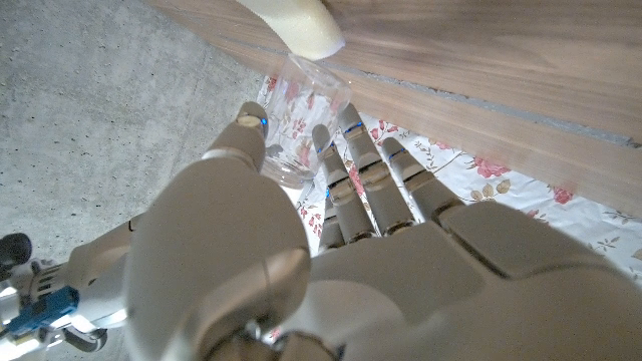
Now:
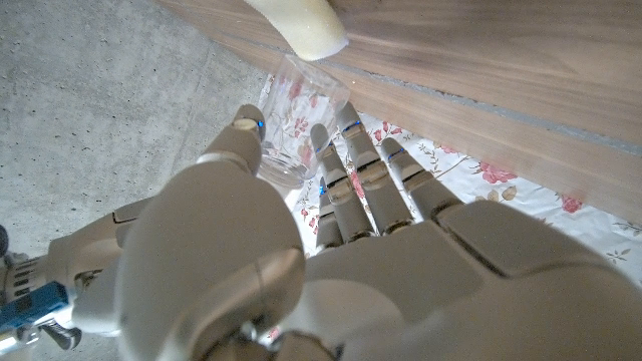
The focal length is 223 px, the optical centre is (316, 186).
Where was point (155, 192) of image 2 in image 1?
[155, 195]
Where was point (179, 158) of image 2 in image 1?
[177, 162]
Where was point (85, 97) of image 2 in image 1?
[84, 103]
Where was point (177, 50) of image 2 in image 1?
[174, 54]
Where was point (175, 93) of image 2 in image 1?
[172, 97]
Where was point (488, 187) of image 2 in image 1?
[482, 181]
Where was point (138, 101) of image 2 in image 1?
[137, 105]
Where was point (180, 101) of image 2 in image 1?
[178, 105]
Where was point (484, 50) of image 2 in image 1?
[471, 48]
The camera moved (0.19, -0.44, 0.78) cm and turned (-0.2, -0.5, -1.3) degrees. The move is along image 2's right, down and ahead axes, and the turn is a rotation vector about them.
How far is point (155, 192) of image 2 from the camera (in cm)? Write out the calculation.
Match in image 1: (155, 195)
Lens distortion: small
With the camera's turn undone = (155, 195) rotated by (0.2, 0.5, 1.3) degrees = (158, 191)
Parallax in x = 158 − 155 = 3 px, too small to triangulate
Depth ≈ 79.8 cm
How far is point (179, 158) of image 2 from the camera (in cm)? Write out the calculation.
Match in image 1: (177, 162)
Lens distortion: small
With the camera's turn undone = (177, 162) rotated by (0.2, 0.5, 1.3) degrees = (180, 158)
Parallax in x = 180 − 179 = 1 px, too small to triangulate
Depth ≈ 80.0 cm
